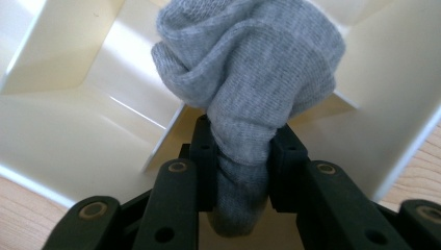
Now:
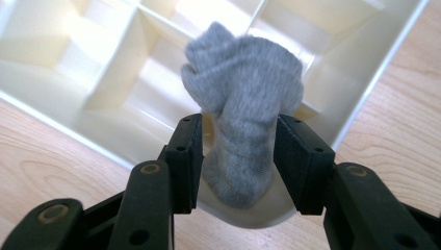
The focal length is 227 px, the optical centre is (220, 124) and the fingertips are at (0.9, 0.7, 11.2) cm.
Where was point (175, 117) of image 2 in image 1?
[156, 105]
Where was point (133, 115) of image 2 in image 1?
[98, 101]
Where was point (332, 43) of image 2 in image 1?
[367, 7]
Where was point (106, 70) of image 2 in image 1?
[32, 34]
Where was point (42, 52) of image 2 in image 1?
out of view
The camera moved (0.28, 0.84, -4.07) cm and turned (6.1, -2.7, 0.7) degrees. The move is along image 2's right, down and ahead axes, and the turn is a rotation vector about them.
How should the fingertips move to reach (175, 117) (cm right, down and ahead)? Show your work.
Match in image 1: (156, 105)
Lens distortion: small
Without the rotation = (156, 105) rotated by (-6.1, 2.7, -0.7) degrees = (168, 130)
Disparity in y = 130 - 117 = 13 px
Pixels from centre = 130 - 124 = 6 px
Depth = (focal length × move down - pixels from centre × move ahead) / disparity = (227 × 0.84 - 6 × (-4.07)) / 13 = (190.68 - (-24.42)) / 13 = 215.1 / 13 = 16.5 cm
Right of the camera = (x - centre x) × depth / focal length = (175 - 220) × 16.5 / 227 = -3.3 cm
Down from the camera = (y - centre y) × depth / focal length = (117 - 124) × 16.5 / 227 = -0.5 cm
Offset = (right, down, depth) - fingertips = (-3.3, -0.5, 16.5) - (0.9, 0.7, 11.2) = (-4.2, -1.2, 5.3) cm
Between the fingers? no
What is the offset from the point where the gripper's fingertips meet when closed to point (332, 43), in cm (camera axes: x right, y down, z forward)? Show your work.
Match in image 1: (367, 7)
Lens distortion: small
Without the rotation = (367, 7) rotated by (-6.1, 2.7, -0.7) degrees = (374, 31)
Disparity in x = 374 - 332 = 42 px
Pixels from centre = 374 - 220 = 154 px
Depth = (focal length × move right - pixels from centre × move ahead) / disparity = (227 × 0.28 - 154 × (-4.07)) / 42 = (63.56 - (-626.78)) / 42 = 690.34 / 42 = 16.4 cm
Right of the camera = (x - centre x) × depth / focal length = (332 - 220) × 16.4 / 227 = 8.1 cm
Down from the camera = (y - centre y) × depth / focal length = (43 - 124) × 16.4 / 227 = -5.9 cm
Offset = (right, down, depth) - fingertips = (8.1, -5.9, 16.4) - (0.9, 0.7, 11.2) = (7.2, -6.6, 5.2) cm
Between the fingers? no
